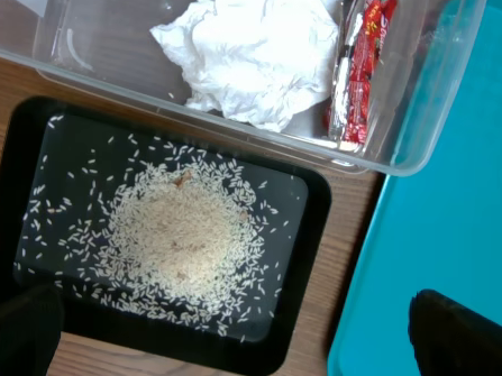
Q: Is the target, the black tray located at [71, 139], left or right of where the fingers are?
A: left
Q: How much does the wrist need to advance for the fingertips to be even with the teal tray located at [482, 234] (centimetres)?
A: 22
Q: Along the gripper's pointing direction, how far is the fingertip plane from the black tray located at [71, 139] (centimetres)?
A: 24
Q: Should the hand be moved left or right to match up with the teal tray located at [482, 234]?
A: right
